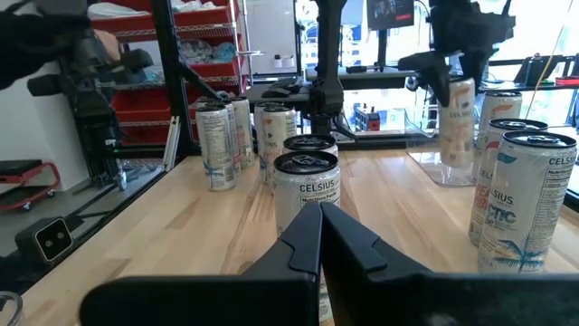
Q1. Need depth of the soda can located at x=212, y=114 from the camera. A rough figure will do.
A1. Around 0.51 m.

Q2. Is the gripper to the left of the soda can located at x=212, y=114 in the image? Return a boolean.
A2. false

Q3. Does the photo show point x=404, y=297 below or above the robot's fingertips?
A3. Below.

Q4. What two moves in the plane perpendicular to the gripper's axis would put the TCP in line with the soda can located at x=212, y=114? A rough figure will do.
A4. 0.16 m left, then 0.04 m down.

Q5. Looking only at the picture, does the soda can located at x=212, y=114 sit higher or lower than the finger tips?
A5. Higher.

